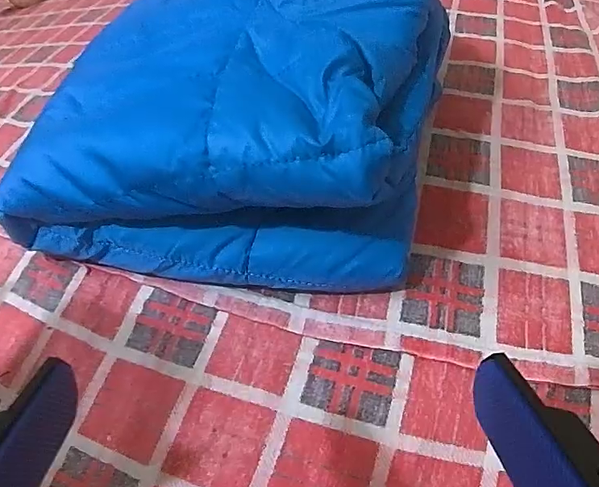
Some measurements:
How far from the camera would you say pixel (131,227) is?
Roughly 23.8 cm from the viewpoint.
Need depth of pixel (361,339) from the camera.
22.3 cm or so.
If you stretched a string from pixel (456,300) straight to pixel (361,339), how long would it be?
Roughly 5.1 cm in a straight line.
